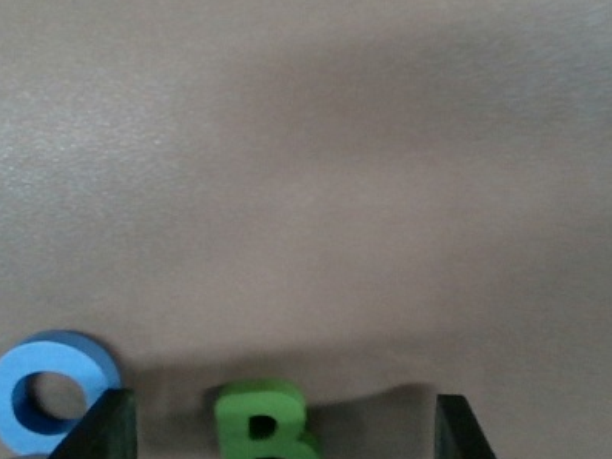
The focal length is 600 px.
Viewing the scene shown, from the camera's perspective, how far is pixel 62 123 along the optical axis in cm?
15.0

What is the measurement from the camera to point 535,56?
0.470 feet

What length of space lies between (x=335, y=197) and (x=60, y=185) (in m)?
0.070

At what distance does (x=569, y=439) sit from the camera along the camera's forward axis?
16.1 centimetres

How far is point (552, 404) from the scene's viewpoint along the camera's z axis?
15.9cm

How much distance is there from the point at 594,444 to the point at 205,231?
0.389ft

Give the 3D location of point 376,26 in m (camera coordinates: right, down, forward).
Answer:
(0.017, -0.049, 0.143)

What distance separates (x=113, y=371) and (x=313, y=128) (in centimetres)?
8.1

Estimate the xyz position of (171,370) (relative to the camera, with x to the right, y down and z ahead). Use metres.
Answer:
(-0.035, 0.037, 0.160)

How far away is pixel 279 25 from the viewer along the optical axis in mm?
144

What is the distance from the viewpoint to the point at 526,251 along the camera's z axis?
15.2 cm

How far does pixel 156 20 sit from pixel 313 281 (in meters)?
0.076

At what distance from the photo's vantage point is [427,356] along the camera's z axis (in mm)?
158

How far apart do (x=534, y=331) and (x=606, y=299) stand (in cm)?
2.0

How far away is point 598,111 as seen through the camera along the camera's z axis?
0.145 metres

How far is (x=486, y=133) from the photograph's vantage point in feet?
0.482

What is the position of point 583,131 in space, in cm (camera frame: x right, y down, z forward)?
(6.9, -2.4, 14.6)

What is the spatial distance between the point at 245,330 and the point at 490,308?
0.210 ft
